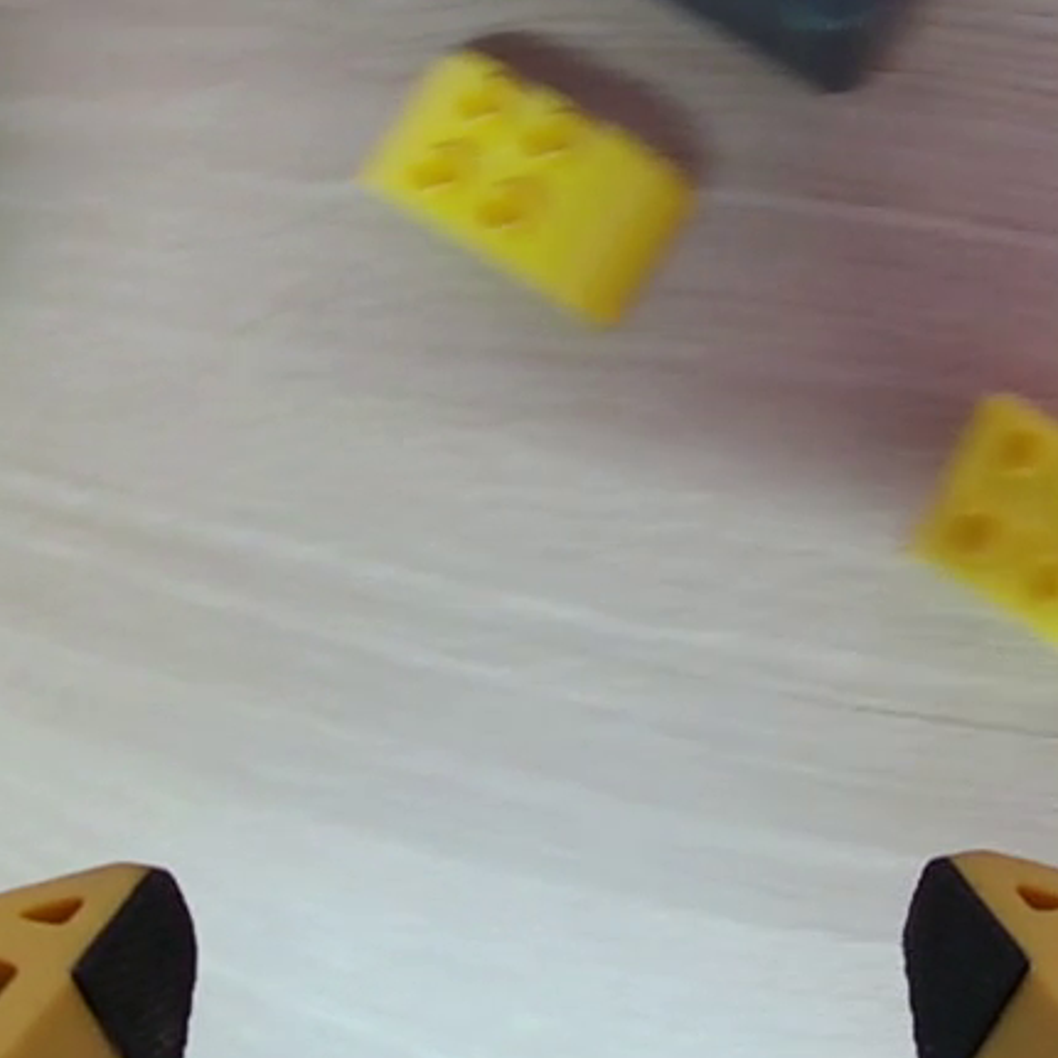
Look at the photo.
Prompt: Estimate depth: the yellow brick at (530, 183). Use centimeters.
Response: 19.0 centimeters

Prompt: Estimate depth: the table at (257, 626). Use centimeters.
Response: 21.8 centimeters

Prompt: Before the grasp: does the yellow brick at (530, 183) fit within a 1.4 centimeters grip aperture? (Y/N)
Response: N

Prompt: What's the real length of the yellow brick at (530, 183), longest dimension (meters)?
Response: 0.059 meters

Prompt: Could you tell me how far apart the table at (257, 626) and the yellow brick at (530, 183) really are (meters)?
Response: 0.111 meters

